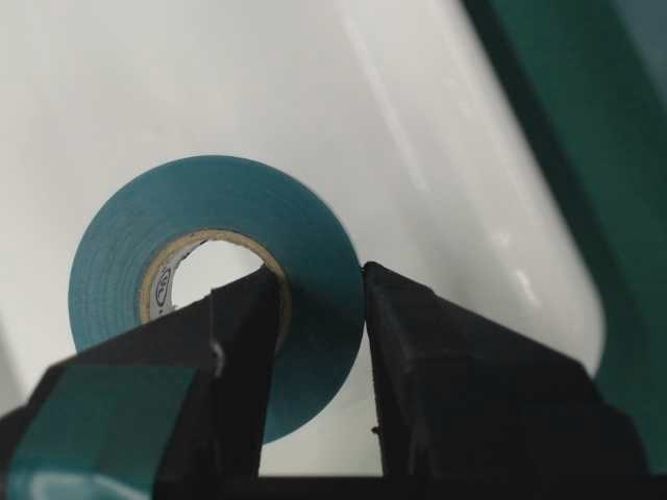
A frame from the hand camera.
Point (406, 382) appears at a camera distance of 4 in.
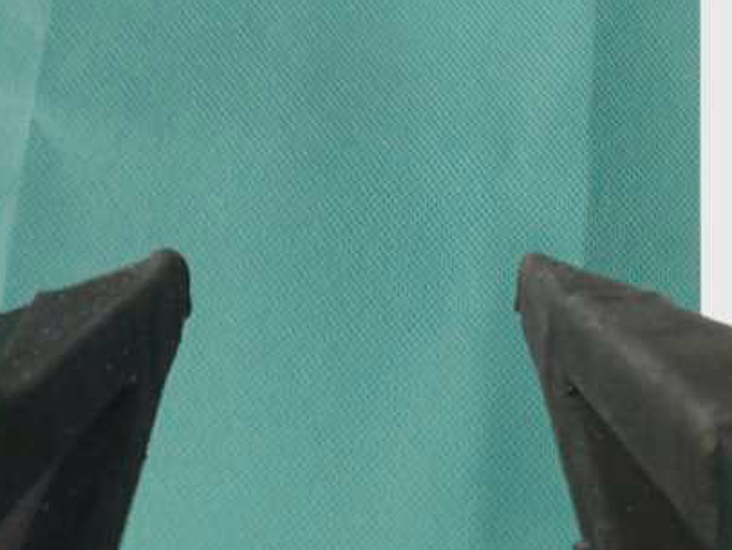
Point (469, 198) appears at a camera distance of 10 in.
